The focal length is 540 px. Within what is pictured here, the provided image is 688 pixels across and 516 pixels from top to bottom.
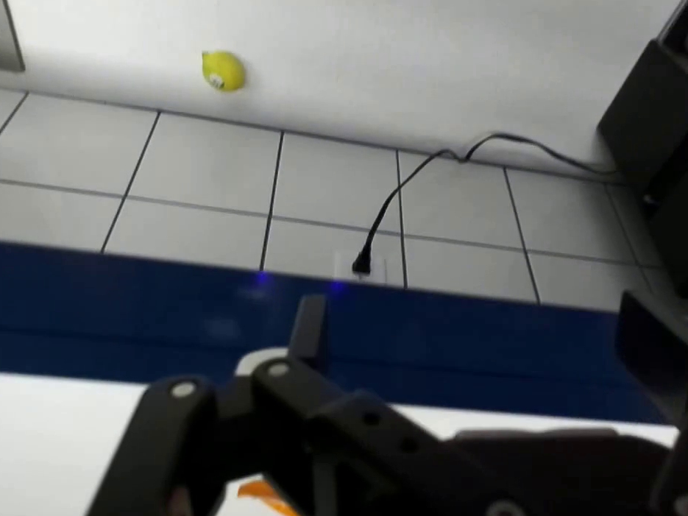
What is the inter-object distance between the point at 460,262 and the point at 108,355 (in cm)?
61.8

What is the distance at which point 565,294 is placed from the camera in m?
0.80

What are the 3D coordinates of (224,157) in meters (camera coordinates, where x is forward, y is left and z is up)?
(0.863, 0.188, 0.159)

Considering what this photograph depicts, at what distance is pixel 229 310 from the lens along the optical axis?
0.920 feet

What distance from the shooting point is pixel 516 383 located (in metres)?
0.29

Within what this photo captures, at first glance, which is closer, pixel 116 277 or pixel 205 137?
pixel 116 277

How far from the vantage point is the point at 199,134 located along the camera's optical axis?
2.908 ft

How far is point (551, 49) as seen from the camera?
2.621 feet

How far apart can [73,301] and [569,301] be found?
702mm

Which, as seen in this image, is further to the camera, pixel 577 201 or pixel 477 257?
pixel 577 201

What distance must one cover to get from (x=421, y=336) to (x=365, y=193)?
589mm

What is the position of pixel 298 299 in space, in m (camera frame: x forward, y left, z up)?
(0.291, 0.024, -0.022)

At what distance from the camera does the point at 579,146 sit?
932 millimetres

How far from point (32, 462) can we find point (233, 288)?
166 mm

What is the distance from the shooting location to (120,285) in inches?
11.02

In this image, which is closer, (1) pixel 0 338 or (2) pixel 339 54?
(1) pixel 0 338

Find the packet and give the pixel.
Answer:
[265, 494]

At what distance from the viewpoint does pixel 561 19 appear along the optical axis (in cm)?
76.3
